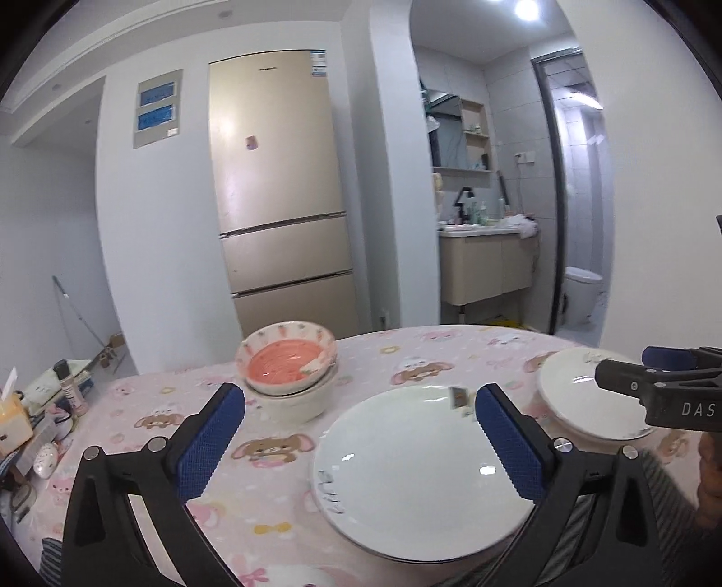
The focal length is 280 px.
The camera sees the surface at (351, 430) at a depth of 26 cm.
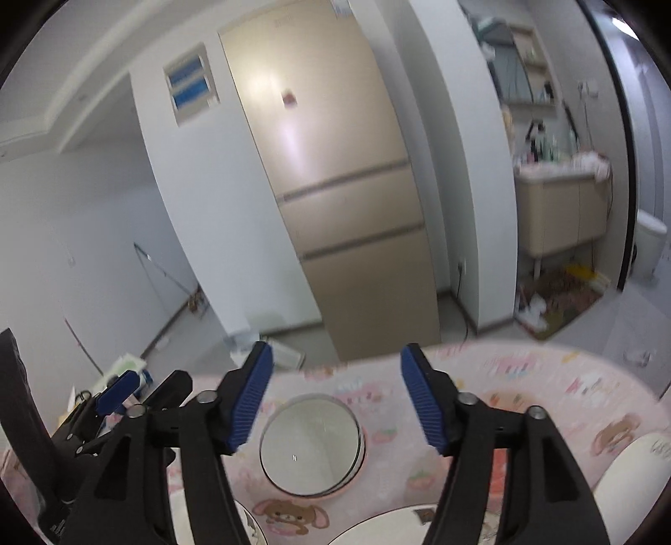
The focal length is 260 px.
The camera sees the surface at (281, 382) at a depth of 42 cm.
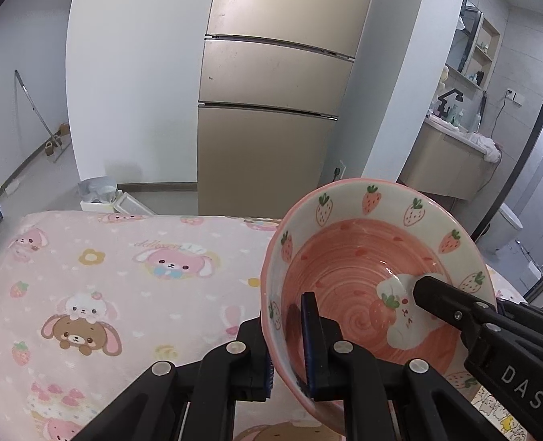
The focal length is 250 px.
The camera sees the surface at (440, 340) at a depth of 11 cm.
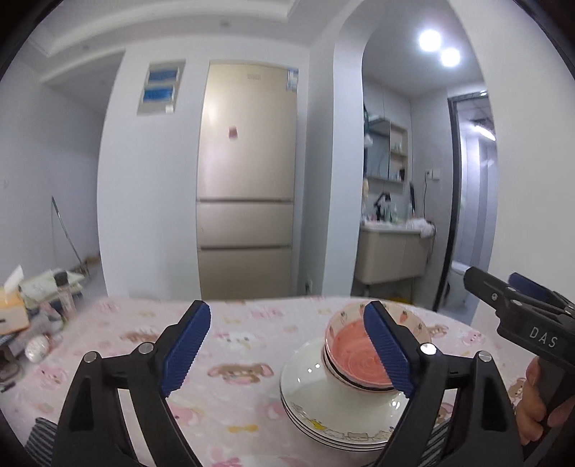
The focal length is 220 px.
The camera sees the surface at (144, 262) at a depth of 147 cm.
